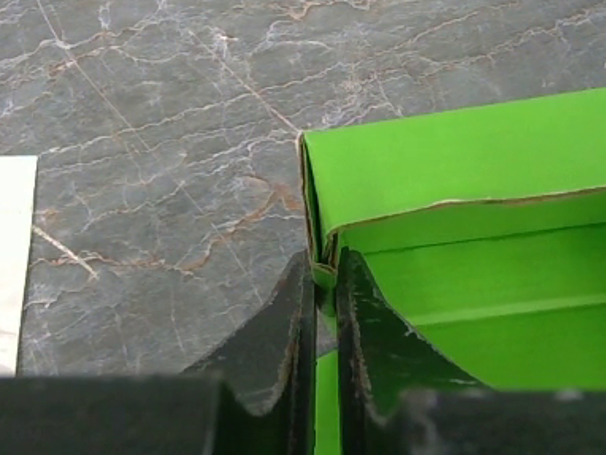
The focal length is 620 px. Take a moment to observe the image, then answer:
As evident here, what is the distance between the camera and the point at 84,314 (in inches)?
7.58

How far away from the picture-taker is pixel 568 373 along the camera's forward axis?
0.559 feet

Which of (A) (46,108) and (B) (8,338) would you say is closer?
(B) (8,338)

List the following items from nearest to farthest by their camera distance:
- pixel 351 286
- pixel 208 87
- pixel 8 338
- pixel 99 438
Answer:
pixel 99 438
pixel 351 286
pixel 8 338
pixel 208 87

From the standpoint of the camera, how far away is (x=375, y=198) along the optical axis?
0.107 meters

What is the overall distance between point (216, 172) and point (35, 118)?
68 mm

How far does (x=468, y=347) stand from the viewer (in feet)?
0.575

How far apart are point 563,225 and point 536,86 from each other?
0.165 feet

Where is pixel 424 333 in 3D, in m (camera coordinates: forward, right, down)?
(0.178, 0.035, 0.030)

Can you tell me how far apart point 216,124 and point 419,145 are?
110 millimetres

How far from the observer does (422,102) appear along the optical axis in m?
0.201

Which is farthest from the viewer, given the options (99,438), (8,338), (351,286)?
(8,338)

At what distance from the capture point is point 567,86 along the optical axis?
0.197 m

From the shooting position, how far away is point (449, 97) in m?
0.201

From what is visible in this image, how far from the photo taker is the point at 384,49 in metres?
0.209

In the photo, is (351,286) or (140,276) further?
(140,276)

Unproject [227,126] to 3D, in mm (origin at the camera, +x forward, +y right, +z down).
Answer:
(207, -25, -34)

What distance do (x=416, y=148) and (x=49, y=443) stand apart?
0.087m

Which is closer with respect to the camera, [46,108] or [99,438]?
[99,438]

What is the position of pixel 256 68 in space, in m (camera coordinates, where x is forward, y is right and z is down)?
(0.212, -0.016, -0.055)

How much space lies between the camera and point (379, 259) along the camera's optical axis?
7.27 inches

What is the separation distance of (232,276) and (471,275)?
71 millimetres
